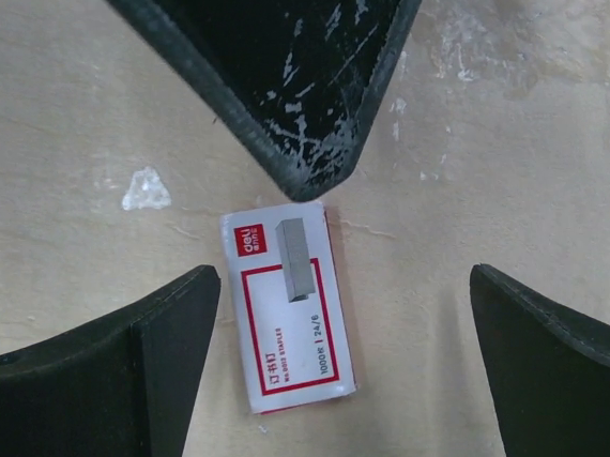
How wide is the red-and-white box at (293, 341), so I know how far to open the claw? (in centimetres) 3.5 cm
How far does the red-and-white box at (293, 341) lie from the point of view of this shot? (in centimetres) 15.9 cm
What's the end-to-end length of the red-and-white box at (293, 341)? (in centimetres) 6.8 cm
